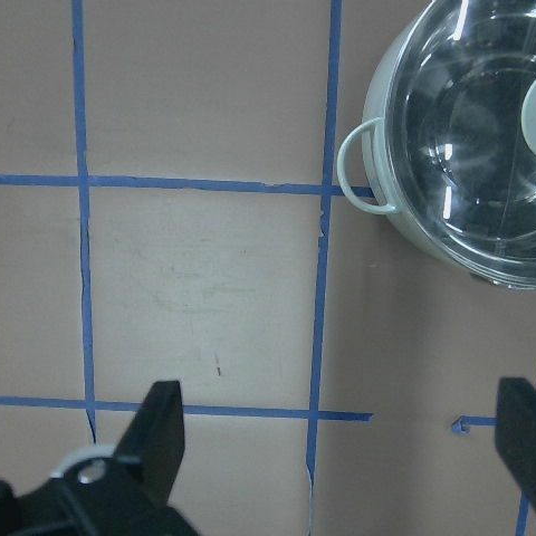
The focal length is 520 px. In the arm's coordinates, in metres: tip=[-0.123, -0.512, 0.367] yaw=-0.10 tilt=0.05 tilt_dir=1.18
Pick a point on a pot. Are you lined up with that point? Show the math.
Pot: at (504, 131)
Going straight down, the gripper lands at: (315, 246)
Offset right in the picture ≈ 0.165 m
Offset up in the picture ≈ 0.105 m
Picture right, in the arm's axes = (cos(yaw), sin(yaw)) = (cos(-0.10), sin(-0.10)) = (0.995, -0.100)
Picture up, in the arm's axes = (-sin(yaw), cos(yaw)) = (0.100, 0.995)
Move = offset right × picture right + offset up × picture up = 0.165 × (0.995, -0.100) + 0.105 × (0.100, 0.995) = (0.175, 0.088) m
Target = tip + move = (-0.123, -0.512) + (0.175, 0.088) = (0.052, -0.424) m
Distance to move = √(0.175² + 0.088²) = 0.196 m
Lined up (within 0.02 m)? 0.196 ≥ 0.02, so no
